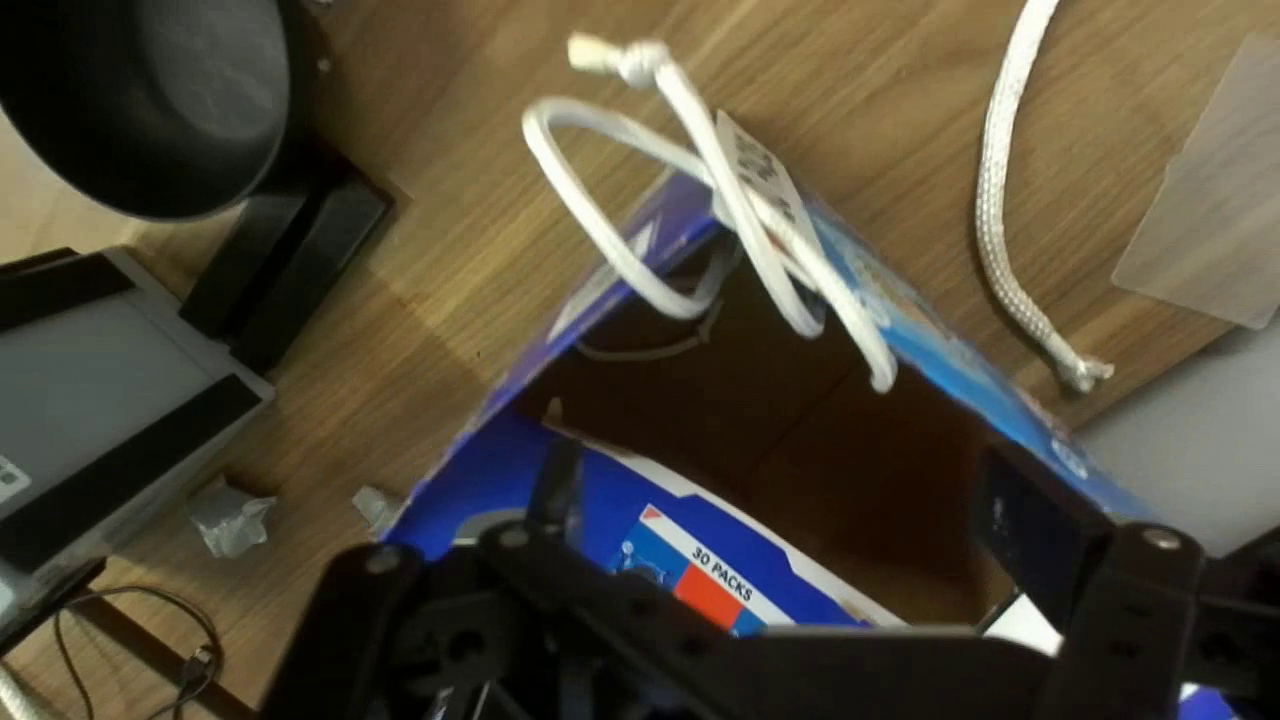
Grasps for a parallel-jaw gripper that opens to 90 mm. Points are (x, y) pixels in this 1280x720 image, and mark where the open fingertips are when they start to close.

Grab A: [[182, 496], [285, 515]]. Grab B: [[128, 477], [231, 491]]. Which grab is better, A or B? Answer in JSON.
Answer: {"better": "A", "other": "finger_hits_object"}

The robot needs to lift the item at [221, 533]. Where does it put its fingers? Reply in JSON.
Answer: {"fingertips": [[205, 470], [273, 546]]}

